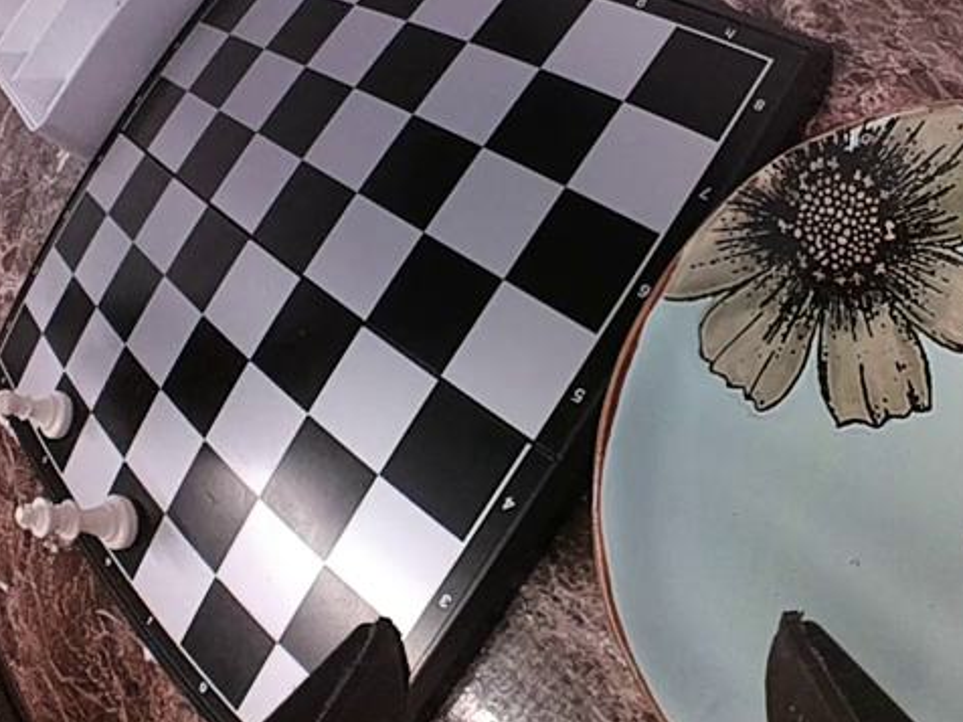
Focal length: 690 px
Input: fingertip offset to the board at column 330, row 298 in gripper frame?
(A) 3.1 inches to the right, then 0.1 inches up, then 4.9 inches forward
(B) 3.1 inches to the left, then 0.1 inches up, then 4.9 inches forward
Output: (B)
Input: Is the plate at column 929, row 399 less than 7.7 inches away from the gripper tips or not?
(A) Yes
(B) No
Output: (A)
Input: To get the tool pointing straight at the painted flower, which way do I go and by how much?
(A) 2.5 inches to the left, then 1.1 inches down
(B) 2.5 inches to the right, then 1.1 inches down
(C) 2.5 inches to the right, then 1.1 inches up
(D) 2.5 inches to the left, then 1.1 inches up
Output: (C)
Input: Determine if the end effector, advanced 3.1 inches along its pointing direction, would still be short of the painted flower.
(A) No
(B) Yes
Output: (B)
